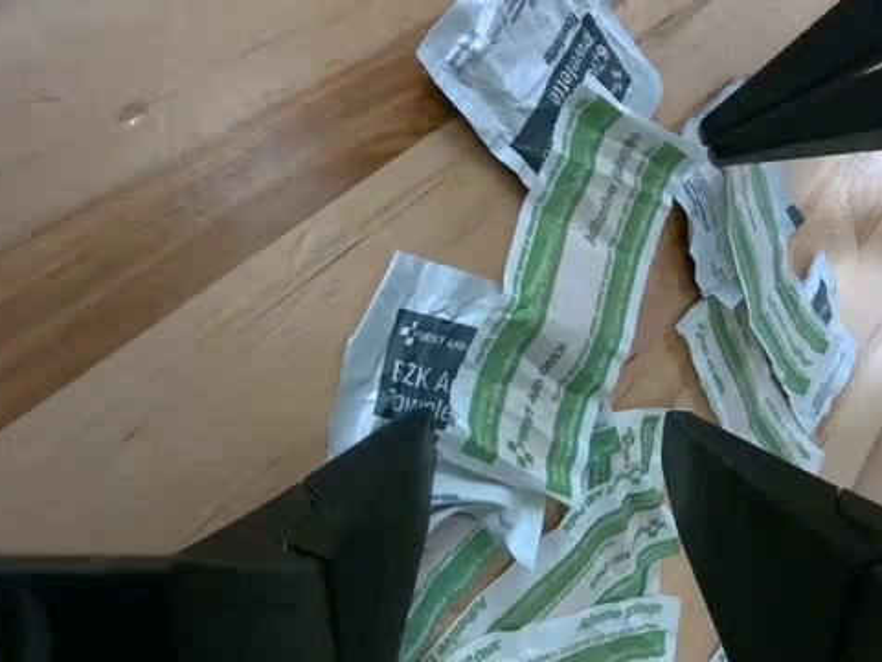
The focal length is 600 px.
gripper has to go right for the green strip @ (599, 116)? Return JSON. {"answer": true}
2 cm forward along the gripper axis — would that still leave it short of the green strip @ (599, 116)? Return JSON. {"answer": true}
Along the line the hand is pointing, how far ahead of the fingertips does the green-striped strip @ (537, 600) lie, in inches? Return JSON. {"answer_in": 0.4}
